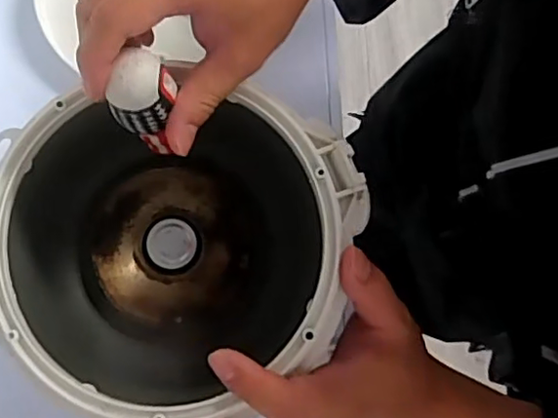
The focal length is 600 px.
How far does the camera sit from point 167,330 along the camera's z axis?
0.430 metres

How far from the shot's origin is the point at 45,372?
307 millimetres

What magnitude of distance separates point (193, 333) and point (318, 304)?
0.137 metres

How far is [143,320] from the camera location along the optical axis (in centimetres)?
42.7

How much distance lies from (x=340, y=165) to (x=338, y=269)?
0.188 feet

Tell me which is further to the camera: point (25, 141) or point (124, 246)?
point (124, 246)

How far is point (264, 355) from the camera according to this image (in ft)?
1.447

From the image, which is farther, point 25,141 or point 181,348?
point 181,348

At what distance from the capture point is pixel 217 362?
309 mm

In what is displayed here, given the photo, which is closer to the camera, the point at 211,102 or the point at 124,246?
the point at 211,102

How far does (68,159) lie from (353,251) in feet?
0.728

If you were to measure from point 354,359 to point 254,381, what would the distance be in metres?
0.068

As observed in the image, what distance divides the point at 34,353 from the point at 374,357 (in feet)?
0.588

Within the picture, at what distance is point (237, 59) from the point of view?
29.6cm

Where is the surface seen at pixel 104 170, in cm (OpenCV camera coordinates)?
(-12.9, -2.8, 43.9)

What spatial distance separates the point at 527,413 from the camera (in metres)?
0.399

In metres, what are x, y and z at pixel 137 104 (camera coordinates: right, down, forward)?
(-0.068, -0.049, 0.281)

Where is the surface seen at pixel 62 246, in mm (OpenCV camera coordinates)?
(-154, 27, 424)

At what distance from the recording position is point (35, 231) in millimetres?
420

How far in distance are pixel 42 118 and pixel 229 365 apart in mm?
165

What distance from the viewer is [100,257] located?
431 mm
